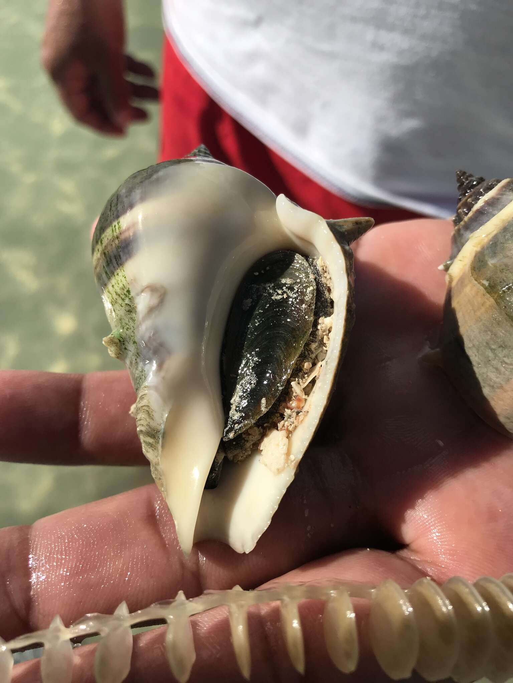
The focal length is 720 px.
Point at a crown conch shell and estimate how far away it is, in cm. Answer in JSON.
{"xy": [223, 335], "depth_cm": 14.0}
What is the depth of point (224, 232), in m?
0.137
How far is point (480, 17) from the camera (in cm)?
15.7
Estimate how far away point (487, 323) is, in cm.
13.4
